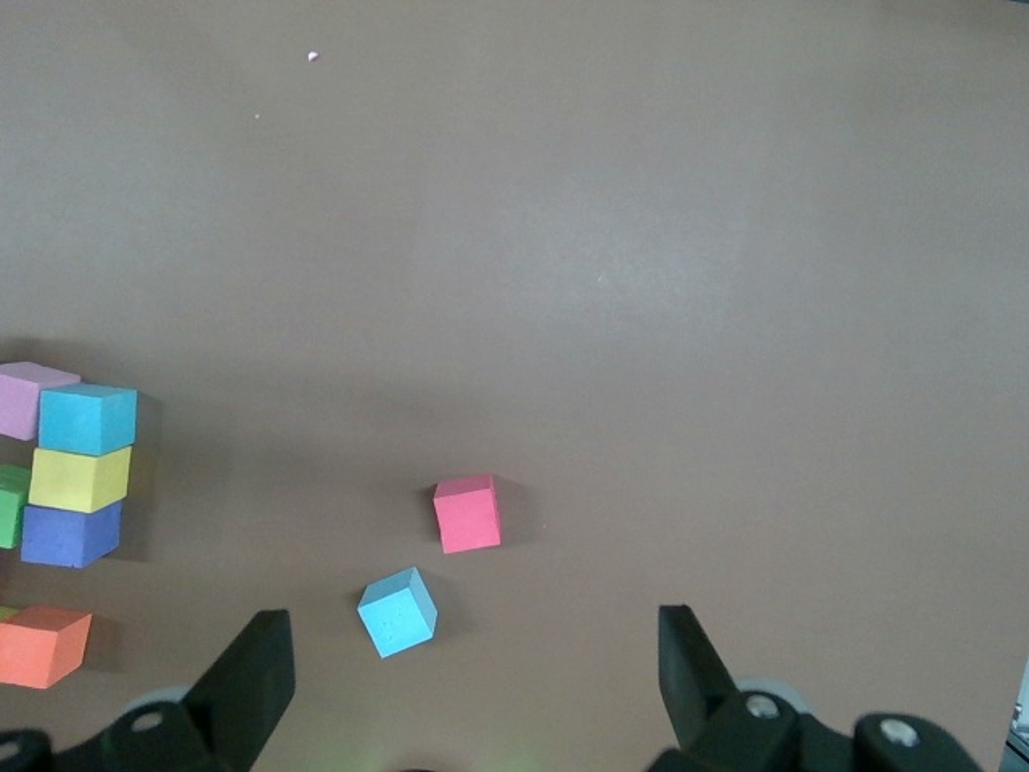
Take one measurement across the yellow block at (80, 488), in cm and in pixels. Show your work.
Real size ≈ 5.5 cm
Endpoints: (80, 455), (80, 510)
Size in the image = 510 - 455 = 55 px
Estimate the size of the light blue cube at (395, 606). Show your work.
Real size ≈ 7.6 cm
Endpoints: (383, 580), (414, 645)
Size in the image = sqrt((414 - 383)^2 + (645 - 580)^2) = 72 px
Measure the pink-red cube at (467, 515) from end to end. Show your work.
Real size ≈ 7.5 cm
Endpoints: (462, 478), (472, 549)
Size in the image = sqrt((472 - 462)^2 + (549 - 478)^2) = 72 px
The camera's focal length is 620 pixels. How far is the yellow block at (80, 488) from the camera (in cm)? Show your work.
Distance = focal length * real size / size in the image = 620 * 5.5 / 55 = 62.0 cm
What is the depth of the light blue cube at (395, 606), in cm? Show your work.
Distance = focal length * real size / size in the image = 620 * 7.6 / 72 = 65.4 cm
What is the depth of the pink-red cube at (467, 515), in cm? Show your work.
Distance = focal length * real size / size in the image = 620 * 7.5 / 72 = 64.6 cm
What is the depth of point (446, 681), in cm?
71.2
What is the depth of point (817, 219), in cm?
65.2
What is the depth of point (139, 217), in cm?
64.3
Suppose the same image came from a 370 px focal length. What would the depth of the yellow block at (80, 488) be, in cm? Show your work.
Distance = focal length * real size / size in the image = 370 * 5.5 / 55 = 37.0 cm
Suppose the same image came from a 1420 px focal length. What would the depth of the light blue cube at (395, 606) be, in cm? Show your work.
Distance = focal length * real size / size in the image = 1420 * 7.6 / 72 = 149.9 cm
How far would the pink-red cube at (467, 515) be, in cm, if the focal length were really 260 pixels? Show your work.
Distance = focal length * real size / size in the image = 260 * 7.5 / 72 = 27.1 cm
